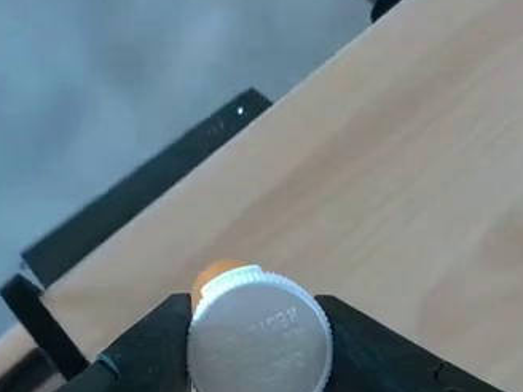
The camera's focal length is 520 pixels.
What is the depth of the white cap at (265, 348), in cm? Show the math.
Actual size: about 2.6 cm
Opposite edges: (189, 329), (330, 364)
Size in pixels = sqrt((330 - 189)^2 + (364 - 329)^2) = 145 px
Distance from the camera = focal length * actual size / size in pixels = 520 * 2.6 / 145 = 9.3 cm
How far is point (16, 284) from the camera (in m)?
0.202
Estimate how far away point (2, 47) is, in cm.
145.7
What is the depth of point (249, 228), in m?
0.242
